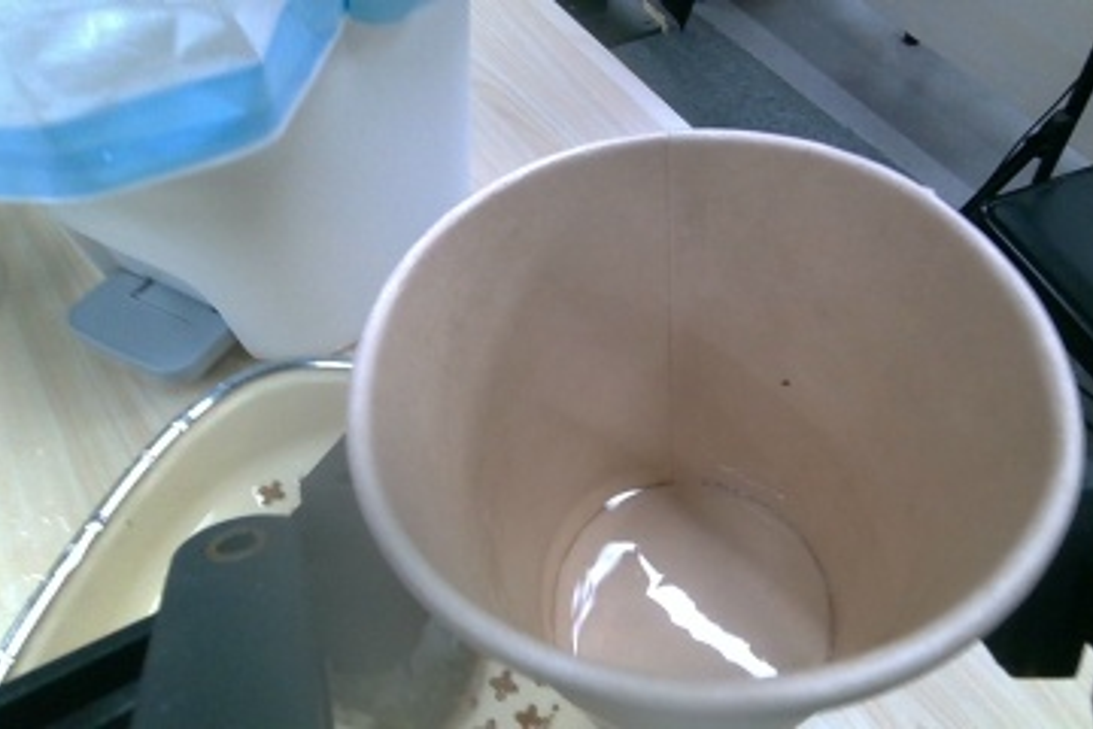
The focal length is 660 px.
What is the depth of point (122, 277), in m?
0.31
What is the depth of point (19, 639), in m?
0.15
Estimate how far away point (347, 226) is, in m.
0.28
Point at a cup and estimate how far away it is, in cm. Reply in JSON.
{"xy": [702, 426], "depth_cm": 14.4}
